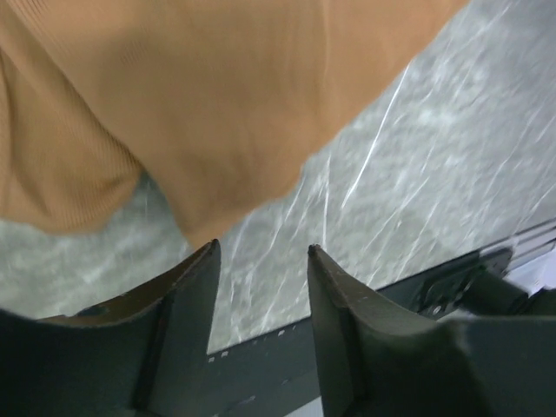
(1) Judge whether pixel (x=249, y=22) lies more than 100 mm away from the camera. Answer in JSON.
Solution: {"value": true}
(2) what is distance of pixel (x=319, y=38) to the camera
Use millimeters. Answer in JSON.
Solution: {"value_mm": 204}
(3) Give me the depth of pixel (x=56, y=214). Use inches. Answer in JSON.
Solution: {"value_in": 6.2}
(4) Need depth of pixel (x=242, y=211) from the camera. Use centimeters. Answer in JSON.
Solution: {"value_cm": 22.4}
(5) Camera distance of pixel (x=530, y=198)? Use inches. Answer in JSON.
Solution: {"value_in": 18.6}
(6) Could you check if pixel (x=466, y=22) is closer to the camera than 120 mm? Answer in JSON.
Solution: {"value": false}
